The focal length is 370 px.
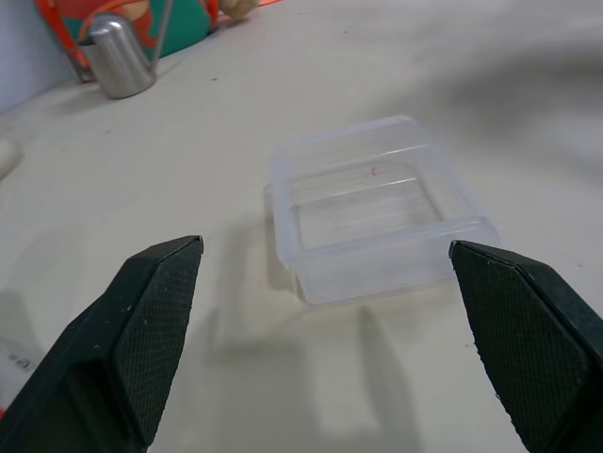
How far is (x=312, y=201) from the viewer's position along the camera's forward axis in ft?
0.920

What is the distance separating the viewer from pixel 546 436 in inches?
2.54

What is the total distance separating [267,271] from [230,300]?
0.029 meters

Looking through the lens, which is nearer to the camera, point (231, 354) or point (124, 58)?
point (231, 354)

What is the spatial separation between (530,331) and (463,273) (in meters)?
0.028

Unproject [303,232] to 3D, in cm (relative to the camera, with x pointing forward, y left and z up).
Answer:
(25.7, -0.3, -0.2)

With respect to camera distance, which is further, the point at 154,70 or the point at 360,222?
the point at 154,70

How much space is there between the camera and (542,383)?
0.218ft

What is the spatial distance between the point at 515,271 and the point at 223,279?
0.627ft

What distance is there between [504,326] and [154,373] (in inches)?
2.80

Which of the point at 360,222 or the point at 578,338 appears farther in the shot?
the point at 360,222

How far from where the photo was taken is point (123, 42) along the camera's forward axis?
497 mm

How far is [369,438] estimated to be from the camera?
0.155 meters

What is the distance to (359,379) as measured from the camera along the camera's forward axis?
0.574 ft

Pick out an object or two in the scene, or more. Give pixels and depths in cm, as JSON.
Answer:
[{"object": "box", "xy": [371, 207], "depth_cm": 26.1}]

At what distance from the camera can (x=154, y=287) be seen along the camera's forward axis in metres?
0.071

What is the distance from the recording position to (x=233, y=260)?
251mm

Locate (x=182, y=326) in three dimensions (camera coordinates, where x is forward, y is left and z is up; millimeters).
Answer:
(87, 27, -23)
